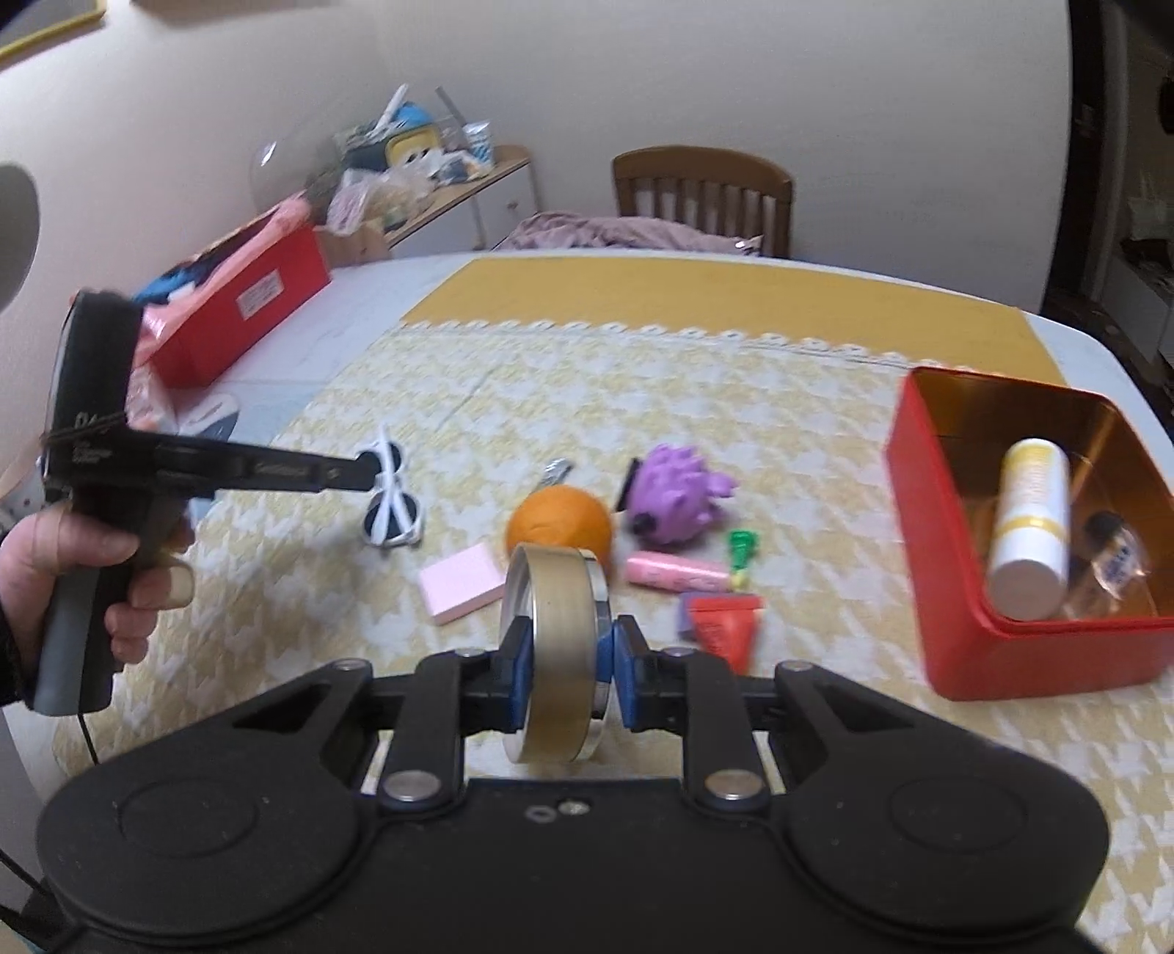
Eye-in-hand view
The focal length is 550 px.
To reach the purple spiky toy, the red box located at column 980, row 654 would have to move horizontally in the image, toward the left.
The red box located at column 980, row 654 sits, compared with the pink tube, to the right in the photo.
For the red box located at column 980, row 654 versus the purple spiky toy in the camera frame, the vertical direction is down.
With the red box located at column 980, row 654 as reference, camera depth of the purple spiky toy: farther.
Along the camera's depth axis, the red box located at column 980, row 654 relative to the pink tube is closer.
